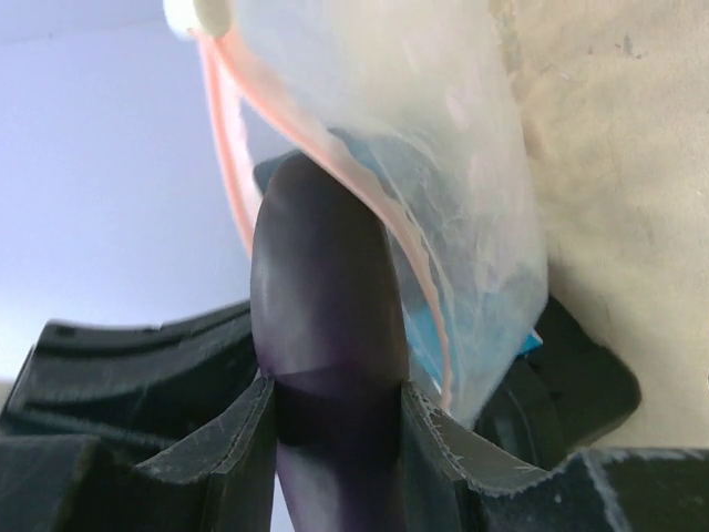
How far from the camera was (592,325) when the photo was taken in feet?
1.274

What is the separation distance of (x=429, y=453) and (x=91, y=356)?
14.4 centimetres

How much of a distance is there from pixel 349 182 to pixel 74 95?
2.270 ft

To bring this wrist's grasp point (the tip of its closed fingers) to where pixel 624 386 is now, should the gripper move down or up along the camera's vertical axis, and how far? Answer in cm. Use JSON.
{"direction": "down", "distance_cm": 5.1}

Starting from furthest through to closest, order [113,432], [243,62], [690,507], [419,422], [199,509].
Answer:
[113,432], [243,62], [419,422], [199,509], [690,507]

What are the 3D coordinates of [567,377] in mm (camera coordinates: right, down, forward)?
(150, 79, 338)

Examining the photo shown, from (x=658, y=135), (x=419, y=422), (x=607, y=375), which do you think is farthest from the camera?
(x=607, y=375)

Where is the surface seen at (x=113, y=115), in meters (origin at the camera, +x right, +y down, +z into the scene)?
(-0.345, -0.215, 0.681)

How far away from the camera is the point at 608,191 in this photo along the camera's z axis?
0.333 metres

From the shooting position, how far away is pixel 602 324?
0.378 m

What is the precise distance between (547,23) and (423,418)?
1.087ft

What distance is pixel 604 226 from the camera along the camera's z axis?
13.59 inches

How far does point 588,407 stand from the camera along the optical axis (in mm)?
338

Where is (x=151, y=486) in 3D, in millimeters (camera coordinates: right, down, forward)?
(-19, 20, 43)

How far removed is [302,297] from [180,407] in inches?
3.16

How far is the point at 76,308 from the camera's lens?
2.130 ft

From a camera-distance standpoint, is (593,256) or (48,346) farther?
(593,256)

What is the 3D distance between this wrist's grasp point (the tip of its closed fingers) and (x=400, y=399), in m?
0.023

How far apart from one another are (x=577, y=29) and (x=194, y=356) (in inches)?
12.25

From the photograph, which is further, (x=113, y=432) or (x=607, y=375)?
(x=607, y=375)

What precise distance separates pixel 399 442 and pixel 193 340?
0.315 ft

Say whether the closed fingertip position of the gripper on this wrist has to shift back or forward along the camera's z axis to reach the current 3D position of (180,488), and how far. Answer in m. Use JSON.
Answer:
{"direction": "back", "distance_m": 0.096}

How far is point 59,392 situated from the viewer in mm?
160

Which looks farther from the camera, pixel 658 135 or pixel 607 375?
pixel 607 375

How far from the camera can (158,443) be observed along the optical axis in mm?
170

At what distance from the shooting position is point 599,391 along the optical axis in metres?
0.343

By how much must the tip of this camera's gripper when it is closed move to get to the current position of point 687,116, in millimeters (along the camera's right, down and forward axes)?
(188, -120, 121)
